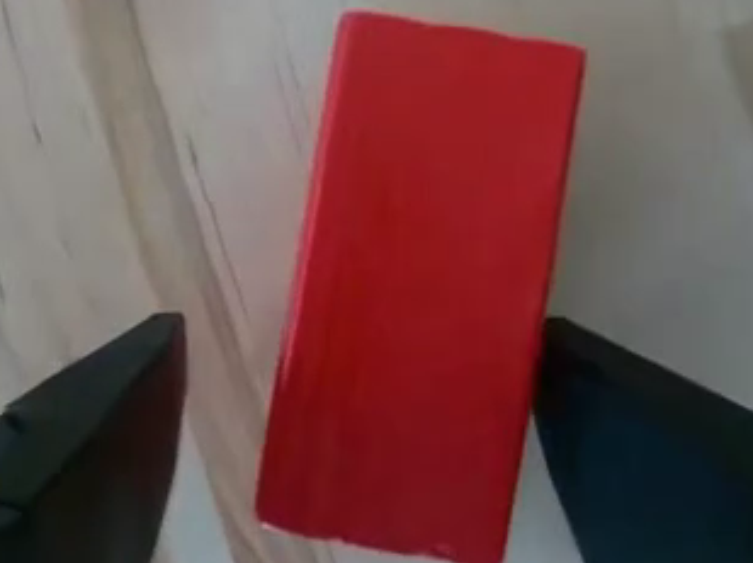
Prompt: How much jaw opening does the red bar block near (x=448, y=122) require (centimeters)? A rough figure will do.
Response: Approximately 3 cm

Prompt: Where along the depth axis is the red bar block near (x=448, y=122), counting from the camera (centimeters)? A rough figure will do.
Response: Approximately 9 cm

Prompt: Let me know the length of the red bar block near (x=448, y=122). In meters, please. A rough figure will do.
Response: Approximately 0.06 m

